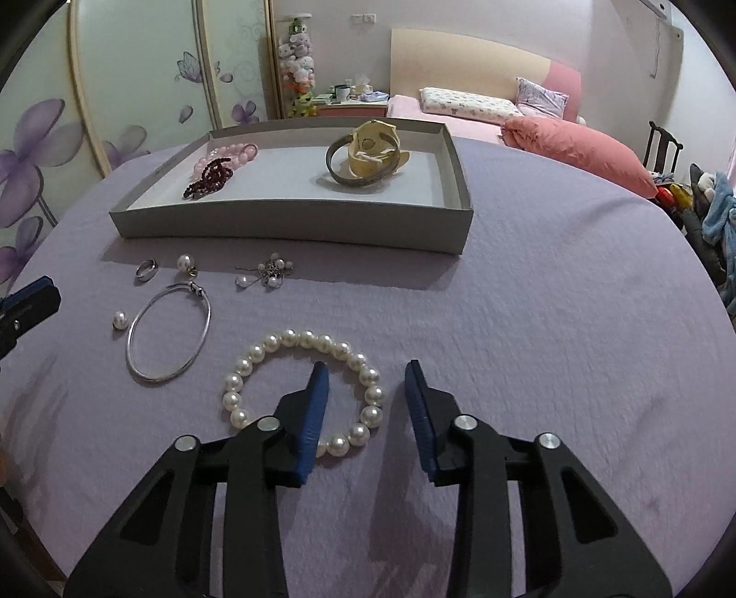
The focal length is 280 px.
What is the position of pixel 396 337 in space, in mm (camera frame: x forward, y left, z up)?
(142, -14, -20)

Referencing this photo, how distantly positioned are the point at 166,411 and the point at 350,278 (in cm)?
13.1

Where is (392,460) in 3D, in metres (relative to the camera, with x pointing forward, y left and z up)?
(0.104, -0.010, -0.067)

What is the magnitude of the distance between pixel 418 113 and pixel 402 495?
1766mm

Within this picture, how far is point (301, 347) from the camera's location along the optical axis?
0.455 feet

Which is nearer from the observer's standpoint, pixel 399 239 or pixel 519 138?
pixel 399 239

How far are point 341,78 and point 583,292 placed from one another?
2.24m

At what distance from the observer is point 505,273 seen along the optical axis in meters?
0.17

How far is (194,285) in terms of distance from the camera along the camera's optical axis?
162 millimetres

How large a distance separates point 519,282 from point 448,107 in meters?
1.69

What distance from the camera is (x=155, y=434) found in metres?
0.10

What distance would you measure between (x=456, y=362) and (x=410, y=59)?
2167mm

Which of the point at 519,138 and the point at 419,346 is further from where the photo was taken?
the point at 519,138

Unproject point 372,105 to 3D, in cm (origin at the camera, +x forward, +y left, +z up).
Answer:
(153.4, -3.3, 125.7)

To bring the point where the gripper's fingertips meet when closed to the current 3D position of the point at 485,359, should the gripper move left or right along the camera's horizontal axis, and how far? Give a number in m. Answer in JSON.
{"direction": "right", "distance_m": 0.059}

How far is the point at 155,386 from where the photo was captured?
120 mm

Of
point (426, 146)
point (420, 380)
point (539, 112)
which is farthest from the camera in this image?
point (539, 112)

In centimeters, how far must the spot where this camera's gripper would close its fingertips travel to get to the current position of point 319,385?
3.2

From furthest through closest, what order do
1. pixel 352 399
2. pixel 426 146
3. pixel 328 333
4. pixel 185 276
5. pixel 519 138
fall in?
1. pixel 519 138
2. pixel 426 146
3. pixel 185 276
4. pixel 328 333
5. pixel 352 399

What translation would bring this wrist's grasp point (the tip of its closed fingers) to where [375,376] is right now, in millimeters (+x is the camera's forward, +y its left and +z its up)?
(-6, -2, 2)

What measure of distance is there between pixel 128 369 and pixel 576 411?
0.26 metres

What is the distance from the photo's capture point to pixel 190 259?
0.562ft

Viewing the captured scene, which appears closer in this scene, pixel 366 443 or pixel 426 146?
pixel 366 443

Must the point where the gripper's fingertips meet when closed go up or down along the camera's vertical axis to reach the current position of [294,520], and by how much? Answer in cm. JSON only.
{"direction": "down", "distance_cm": 5.3}

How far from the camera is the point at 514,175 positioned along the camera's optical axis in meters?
0.27

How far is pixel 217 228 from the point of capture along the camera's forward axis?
7.39 inches

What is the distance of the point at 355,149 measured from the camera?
0.850 feet
